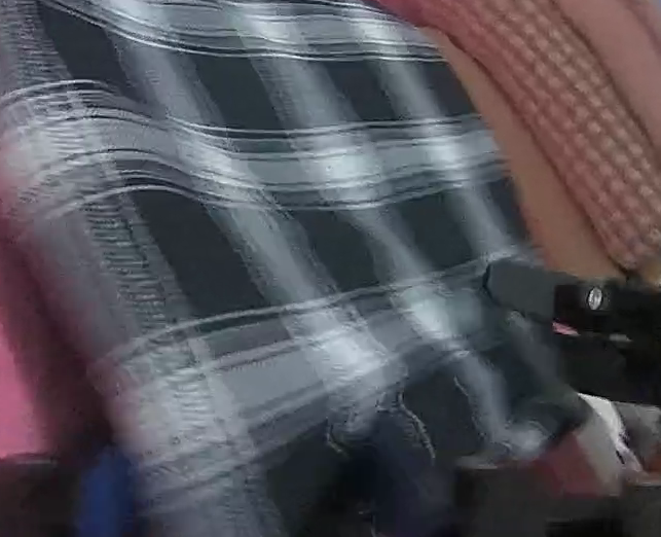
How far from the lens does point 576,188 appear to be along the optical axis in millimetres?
492

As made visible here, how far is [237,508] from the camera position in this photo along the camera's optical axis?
0.424ft

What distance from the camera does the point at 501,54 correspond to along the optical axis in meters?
0.51

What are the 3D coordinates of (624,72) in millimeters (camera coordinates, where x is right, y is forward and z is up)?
(194, 465, 126)

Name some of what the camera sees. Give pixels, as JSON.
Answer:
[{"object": "folded black-and-white plaid cloth", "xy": [207, 162]}]

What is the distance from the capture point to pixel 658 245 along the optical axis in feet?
1.54

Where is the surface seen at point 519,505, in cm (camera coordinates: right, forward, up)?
(2.4, 9.3, -3.0)

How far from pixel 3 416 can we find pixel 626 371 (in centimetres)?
22.9

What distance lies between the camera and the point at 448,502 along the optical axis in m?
0.10

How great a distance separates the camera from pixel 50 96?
0.15 m

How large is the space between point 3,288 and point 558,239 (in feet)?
1.38

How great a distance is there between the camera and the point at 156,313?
0.14 metres

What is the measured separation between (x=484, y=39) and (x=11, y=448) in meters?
0.47

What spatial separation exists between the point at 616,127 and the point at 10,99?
418 mm

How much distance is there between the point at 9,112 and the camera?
0.14 metres
